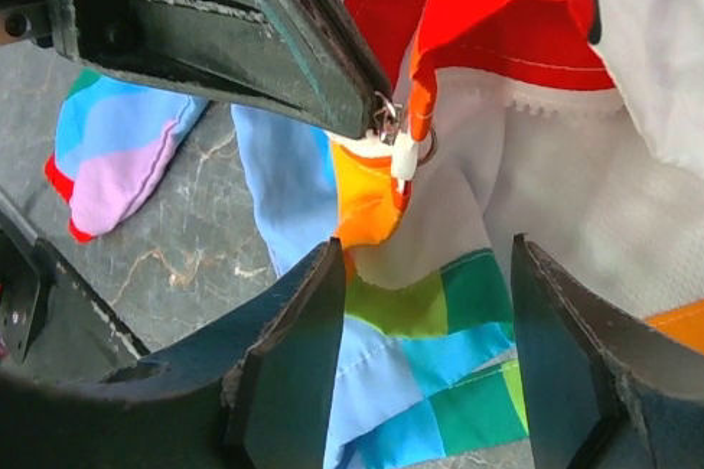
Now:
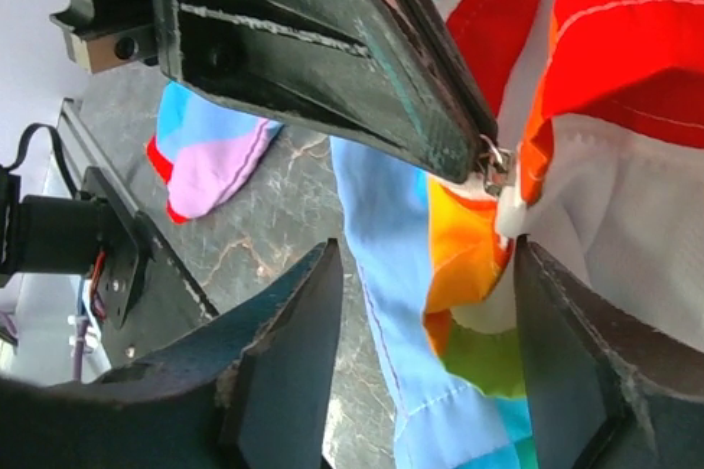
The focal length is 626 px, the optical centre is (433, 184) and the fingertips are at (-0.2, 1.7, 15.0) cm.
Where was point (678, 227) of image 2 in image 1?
[563, 176]
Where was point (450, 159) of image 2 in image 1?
[348, 114]
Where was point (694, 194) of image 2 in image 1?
[572, 143]
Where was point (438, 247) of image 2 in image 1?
[346, 214]
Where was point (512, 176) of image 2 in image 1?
[405, 124]
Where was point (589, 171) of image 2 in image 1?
[479, 131]
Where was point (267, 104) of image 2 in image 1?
[167, 76]
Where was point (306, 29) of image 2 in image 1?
out of view
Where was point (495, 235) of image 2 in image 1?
[393, 181]
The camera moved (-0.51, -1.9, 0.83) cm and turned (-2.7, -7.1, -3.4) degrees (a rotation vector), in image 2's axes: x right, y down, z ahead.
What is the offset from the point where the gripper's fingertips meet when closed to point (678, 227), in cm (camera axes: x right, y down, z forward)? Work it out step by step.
Match in image 1: (563, 176)
Lens distortion: small
Corrected for the turn = (563, 176) rotated by (2.7, 7.1, 3.4) degrees = (648, 156)
Shift in y = 156 - 227 = -71 px
Pixels from centre = 156 - 184 = -28 px
Depth = (focal length * move down - pixels from centre * move ahead) / shift = (626 * (-1.9) - (-28) * 0.83) / (-71) = (-1189.4 - (-23.24)) / (-71) = -1166.16 / (-71) = 16.4 cm
Right of the camera = (x - centre x) * depth / focal length = (678 - 433) * 16.4 / 626 = 6.4 cm
Down from the camera = (y - centre y) * depth / focal length = (227 - 184) * 16.4 / 626 = 1.1 cm
From the fingertips = (right, down, depth) - fingertips = (6.4, 1.1, 16.4) - (-0.2, 1.7, 15.0) = (6.6, -0.6, 1.4) cm
Between the fingers? no
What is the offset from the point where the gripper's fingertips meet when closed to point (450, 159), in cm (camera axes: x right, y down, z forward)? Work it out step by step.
Match in image 1: (348, 114)
Lens distortion: small
Corrected for the turn = (348, 114) rotated by (2.7, 7.1, 3.4) degrees = (431, 82)
Shift in y = 82 - 159 = -77 px
Pixels from centre = 82 - 184 = -102 px
Depth = (focal length * move down - pixels from centre * move ahead) / shift = (626 * (-1.9) - (-102) * 0.83) / (-77) = (-1189.4 - (-84.66)) / (-77) = -1104.74 / (-77) = 14.3 cm
Right of the camera = (x - centre x) * depth / focal length = (450 - 433) * 14.3 / 626 = 0.4 cm
Down from the camera = (y - centre y) * depth / focal length = (159 - 184) * 14.3 / 626 = -0.6 cm
From the fingertips = (right, down, depth) - fingertips = (0.4, -0.6, 14.3) - (-0.2, 1.7, 15.0) = (0.6, -2.3, -0.7) cm
Between the fingers? no
